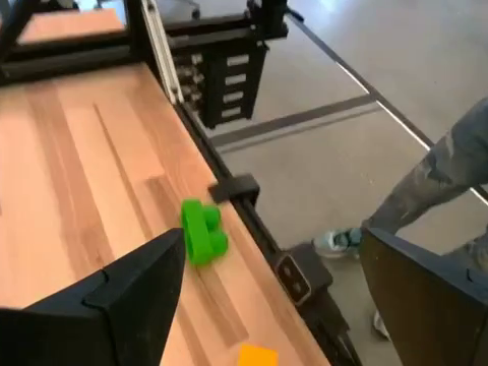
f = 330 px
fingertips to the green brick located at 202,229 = 23.1 cm
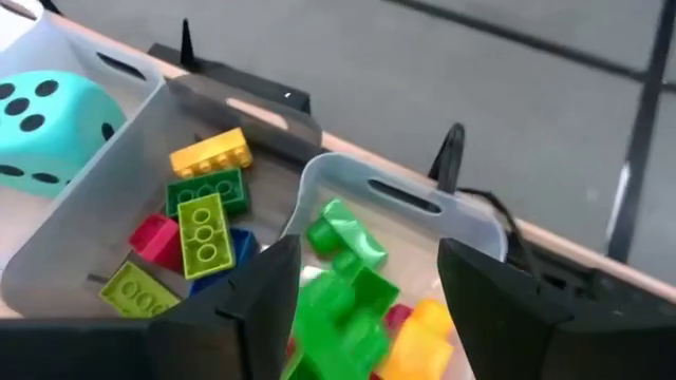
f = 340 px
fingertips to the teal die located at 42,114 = 27.8 cm
